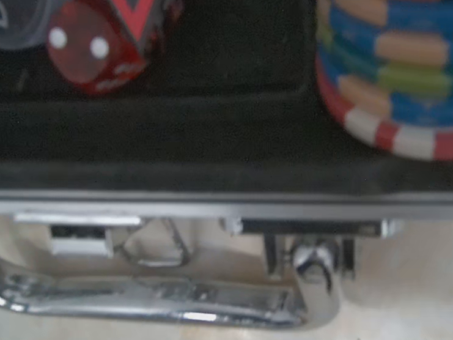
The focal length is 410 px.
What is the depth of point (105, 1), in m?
0.087
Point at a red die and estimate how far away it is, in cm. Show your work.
Location: (85, 50)
Edges: (57, 70), (120, 27)
Apparent size = sqrt((120 - 57)^2 + (70 - 27)^2) = 76 px
Real size: about 1.7 cm
Distance = focal length * real size / apparent size = 410 * 1.7 / 76 = 9.2 cm
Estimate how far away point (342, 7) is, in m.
0.068
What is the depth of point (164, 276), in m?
0.118
